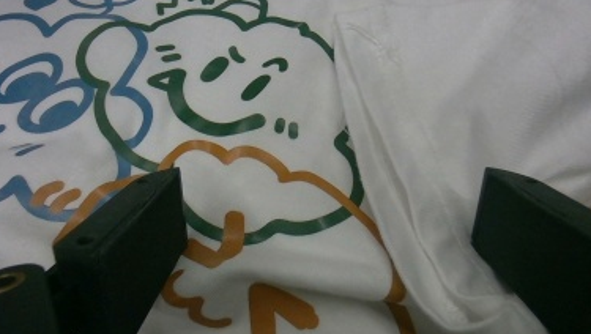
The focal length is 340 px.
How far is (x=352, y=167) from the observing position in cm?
9.8

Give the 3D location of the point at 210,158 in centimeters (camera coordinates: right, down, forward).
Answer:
(-2.4, -0.3, 9.9)

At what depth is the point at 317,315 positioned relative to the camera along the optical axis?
82 mm

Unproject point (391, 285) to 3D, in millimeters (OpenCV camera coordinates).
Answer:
(23, 29, 82)

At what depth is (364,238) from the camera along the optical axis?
88 mm

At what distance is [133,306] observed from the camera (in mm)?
65

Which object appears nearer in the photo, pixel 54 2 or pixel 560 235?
pixel 560 235

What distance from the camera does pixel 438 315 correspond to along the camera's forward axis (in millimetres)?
77

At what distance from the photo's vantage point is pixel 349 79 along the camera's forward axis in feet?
0.358

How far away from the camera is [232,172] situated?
0.097m

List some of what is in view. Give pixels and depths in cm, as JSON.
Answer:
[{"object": "folded-in sleeve", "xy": [408, 210], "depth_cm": 8.9}]

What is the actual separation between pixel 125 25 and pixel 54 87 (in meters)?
0.038

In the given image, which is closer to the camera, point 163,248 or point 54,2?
point 163,248

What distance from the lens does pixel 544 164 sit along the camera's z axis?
0.093 meters

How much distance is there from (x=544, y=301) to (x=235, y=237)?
2.73 inches

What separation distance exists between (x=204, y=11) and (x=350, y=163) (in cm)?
10.1

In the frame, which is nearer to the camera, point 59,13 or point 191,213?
point 191,213

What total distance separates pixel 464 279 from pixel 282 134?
0.200 ft
